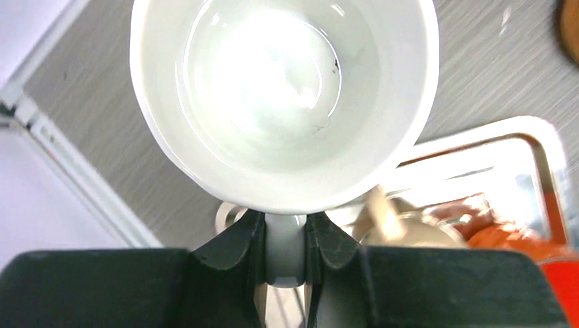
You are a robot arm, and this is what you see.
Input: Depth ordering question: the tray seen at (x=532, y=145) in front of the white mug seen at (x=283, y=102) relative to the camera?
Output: No
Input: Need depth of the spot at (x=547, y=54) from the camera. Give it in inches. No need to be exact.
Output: I'd say 11 in.
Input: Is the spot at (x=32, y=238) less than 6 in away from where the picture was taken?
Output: No
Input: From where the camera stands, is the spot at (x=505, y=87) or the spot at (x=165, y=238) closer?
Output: The spot at (x=505, y=87) is closer to the camera.
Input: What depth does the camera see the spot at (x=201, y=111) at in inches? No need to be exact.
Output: It's about 4 in away.
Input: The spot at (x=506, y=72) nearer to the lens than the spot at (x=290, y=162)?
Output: No
